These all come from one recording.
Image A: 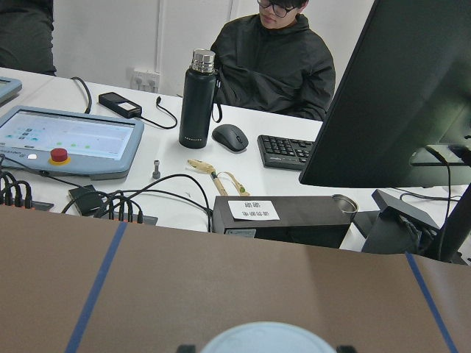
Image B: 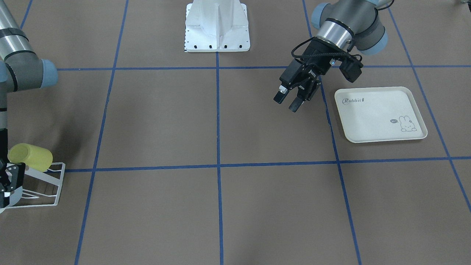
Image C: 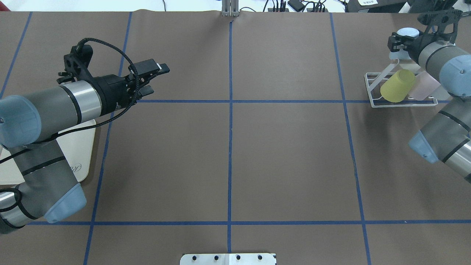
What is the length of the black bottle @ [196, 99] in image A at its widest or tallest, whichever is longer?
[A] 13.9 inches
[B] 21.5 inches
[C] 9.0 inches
[C]
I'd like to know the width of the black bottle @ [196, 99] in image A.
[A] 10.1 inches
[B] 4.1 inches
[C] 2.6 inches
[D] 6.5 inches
[C]
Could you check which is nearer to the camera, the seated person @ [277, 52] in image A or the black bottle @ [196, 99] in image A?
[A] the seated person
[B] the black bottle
[B]
